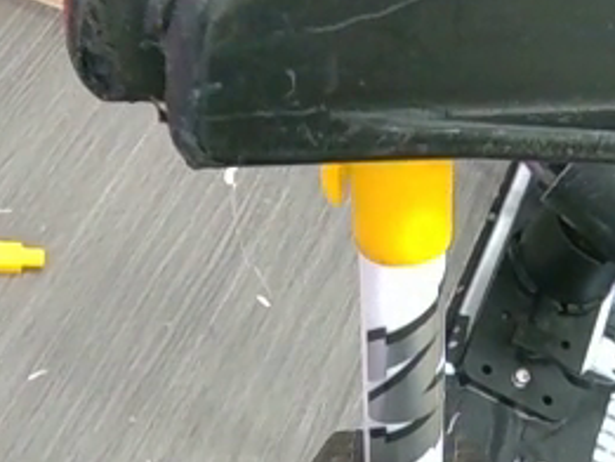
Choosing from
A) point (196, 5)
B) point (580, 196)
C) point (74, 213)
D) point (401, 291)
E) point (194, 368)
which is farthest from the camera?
point (74, 213)

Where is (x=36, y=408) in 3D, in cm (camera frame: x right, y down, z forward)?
(-13.2, 8.8, 46.1)

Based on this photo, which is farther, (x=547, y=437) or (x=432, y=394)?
(x=547, y=437)

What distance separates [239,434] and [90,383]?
0.259 feet

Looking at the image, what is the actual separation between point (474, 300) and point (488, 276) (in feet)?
0.068

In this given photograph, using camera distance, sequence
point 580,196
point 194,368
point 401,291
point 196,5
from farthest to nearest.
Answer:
point 194,368 → point 580,196 → point 401,291 → point 196,5

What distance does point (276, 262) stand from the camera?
0.534 metres

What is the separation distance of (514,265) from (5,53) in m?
0.321

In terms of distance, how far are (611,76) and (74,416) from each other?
1.350 feet

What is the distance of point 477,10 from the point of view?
83mm

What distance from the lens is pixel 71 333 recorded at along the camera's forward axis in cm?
48.5

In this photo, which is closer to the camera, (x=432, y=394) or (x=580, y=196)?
(x=432, y=394)

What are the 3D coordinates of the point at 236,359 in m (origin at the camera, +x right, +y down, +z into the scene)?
(-0.037, 0.070, 0.498)

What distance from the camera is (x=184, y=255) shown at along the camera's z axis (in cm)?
52.4

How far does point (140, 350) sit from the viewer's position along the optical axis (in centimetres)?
48.9

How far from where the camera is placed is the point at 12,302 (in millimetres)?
488

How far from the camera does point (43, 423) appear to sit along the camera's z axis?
0.458 metres

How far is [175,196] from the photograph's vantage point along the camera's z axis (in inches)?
21.33

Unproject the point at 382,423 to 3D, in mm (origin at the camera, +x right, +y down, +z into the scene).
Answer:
(9, 24, 112)

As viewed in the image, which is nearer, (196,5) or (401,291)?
(196,5)

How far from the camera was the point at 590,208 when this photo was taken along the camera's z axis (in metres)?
0.455

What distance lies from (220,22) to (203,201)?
0.475m
